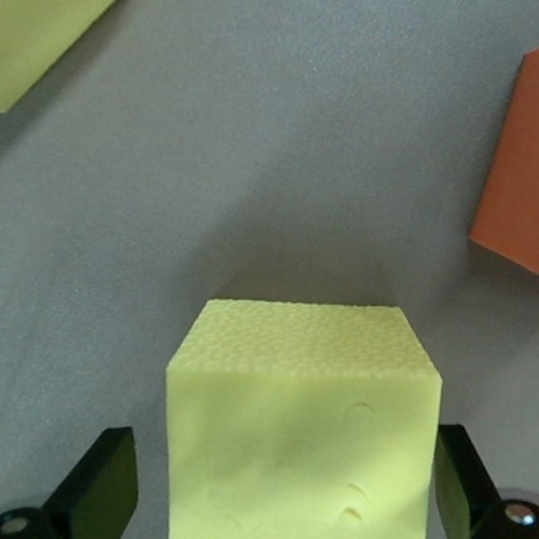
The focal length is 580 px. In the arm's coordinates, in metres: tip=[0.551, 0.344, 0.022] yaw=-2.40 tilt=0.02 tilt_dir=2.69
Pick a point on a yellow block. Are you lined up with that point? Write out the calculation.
Yellow block: at (298, 445)
Where the gripper would land: (285, 442)
Gap right in the picture ≈ 0.005 m
Gap up in the picture ≈ 0.017 m
Picture right, in the arm's axes = (cos(yaw), sin(yaw)) = (cos(-2.40), sin(-2.40)) = (-0.737, -0.675)
Picture up, in the arm's axes = (-sin(yaw), cos(yaw)) = (0.675, -0.737)
Move = gap right × picture right + gap up × picture up = 0.005 × (-0.737, -0.675) + 0.017 × (0.675, -0.737) = (0.008, -0.016) m
Target = tip + move = (0.551, 0.344) + (0.008, -0.016) = (0.559, 0.328) m
Distance to move = √(0.008² + (-0.016)²) = 0.018 m
Lined up (within 0.02 m)? 0.018 < 0.02, so yes
